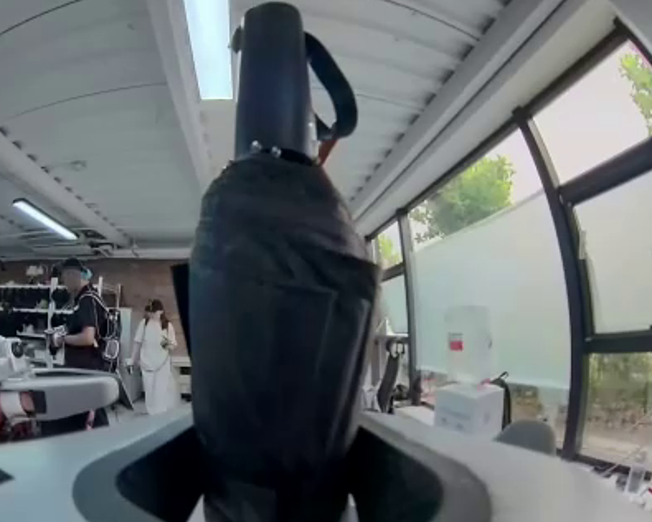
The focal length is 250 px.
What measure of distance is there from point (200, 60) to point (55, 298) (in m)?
4.698

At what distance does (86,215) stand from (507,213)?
192.06 inches

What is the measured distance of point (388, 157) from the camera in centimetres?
257.6

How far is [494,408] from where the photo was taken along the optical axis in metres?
1.167

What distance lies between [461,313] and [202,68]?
6.343ft

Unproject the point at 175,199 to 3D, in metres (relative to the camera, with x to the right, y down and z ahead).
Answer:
(-1.940, -0.862, 2.882)

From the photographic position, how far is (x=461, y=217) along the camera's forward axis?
2.221 m

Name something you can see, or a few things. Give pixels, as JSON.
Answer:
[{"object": "umbrella", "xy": [278, 341]}]

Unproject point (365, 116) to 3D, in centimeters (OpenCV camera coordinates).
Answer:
(36.6, -123.9, 204.1)

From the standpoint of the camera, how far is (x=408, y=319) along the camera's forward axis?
277.9 centimetres

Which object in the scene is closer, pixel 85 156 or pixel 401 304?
pixel 85 156

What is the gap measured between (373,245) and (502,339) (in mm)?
2449

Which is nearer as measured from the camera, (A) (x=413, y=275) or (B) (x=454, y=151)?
(B) (x=454, y=151)

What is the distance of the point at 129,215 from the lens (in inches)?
120.26

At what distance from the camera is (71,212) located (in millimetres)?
2347

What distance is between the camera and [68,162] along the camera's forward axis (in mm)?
1752

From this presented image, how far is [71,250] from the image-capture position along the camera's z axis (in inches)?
125.49

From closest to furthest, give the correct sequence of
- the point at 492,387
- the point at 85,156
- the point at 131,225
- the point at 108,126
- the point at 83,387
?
the point at 83,387
the point at 492,387
the point at 108,126
the point at 85,156
the point at 131,225
